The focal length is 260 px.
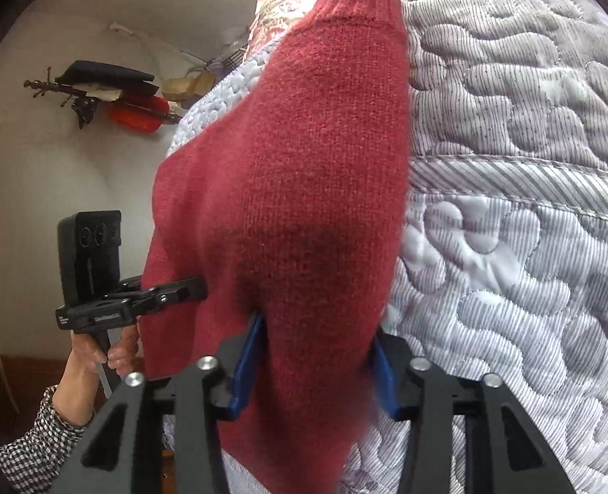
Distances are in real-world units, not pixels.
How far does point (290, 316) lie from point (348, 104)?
82mm

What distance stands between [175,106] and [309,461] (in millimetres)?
2109

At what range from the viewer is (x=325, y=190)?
0.08 m

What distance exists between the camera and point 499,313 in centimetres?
7.5

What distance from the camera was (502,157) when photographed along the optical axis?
69mm

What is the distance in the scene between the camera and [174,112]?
150.8 cm

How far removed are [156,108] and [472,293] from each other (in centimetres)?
196.9

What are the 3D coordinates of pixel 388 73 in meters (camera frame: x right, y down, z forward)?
(0.032, -0.069, 0.079)

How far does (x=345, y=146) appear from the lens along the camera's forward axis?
83mm

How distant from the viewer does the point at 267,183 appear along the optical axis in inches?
3.61

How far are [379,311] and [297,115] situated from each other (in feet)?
0.27

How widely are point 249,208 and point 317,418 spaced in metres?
0.10

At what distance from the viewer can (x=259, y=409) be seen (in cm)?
10.2

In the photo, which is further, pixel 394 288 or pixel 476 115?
pixel 394 288

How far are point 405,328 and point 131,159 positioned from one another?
2.07m

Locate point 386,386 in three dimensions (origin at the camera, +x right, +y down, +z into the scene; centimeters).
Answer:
(2.6, 4.4, 6.9)

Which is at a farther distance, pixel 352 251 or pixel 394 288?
pixel 394 288

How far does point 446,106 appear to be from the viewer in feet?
0.27

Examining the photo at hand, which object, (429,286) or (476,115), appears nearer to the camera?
(476,115)

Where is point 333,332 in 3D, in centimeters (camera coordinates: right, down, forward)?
(1.1, 3.2, 9.0)

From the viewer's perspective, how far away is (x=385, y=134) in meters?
0.08
